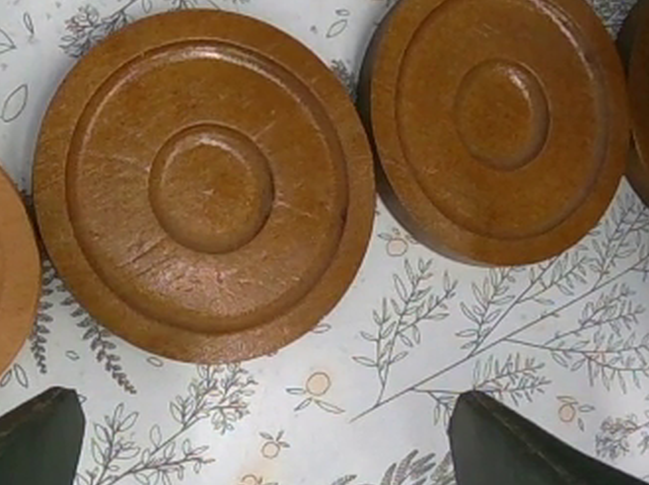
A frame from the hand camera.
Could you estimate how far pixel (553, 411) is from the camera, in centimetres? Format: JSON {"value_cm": 29.9}
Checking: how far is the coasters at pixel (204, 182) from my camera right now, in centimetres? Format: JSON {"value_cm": 24.1}
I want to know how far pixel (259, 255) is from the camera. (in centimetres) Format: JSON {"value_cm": 24.5}
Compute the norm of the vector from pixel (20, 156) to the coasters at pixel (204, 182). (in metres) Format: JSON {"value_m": 0.055}
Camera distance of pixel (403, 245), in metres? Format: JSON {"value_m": 0.275}
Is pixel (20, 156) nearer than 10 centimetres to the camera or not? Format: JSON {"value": false}
